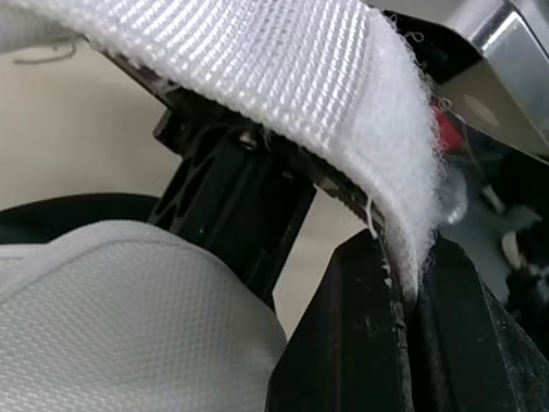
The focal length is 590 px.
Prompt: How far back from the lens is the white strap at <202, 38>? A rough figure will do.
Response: 7 cm from the camera.

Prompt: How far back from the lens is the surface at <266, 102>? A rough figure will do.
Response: 7 cm from the camera.

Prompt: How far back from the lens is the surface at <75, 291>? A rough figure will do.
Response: 9 cm from the camera.

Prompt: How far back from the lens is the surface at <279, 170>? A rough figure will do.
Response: 13 cm from the camera.

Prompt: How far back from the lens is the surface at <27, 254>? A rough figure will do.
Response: 10 cm from the camera.

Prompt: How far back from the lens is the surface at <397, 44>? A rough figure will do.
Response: 9 cm from the camera.

